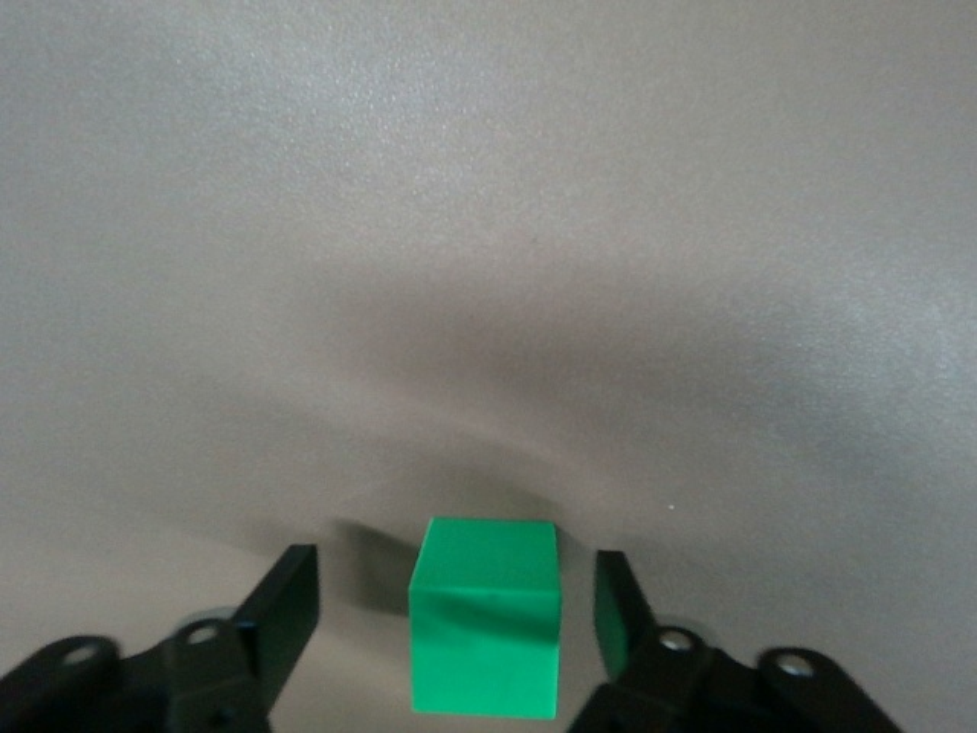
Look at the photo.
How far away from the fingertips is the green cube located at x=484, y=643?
1.4 in

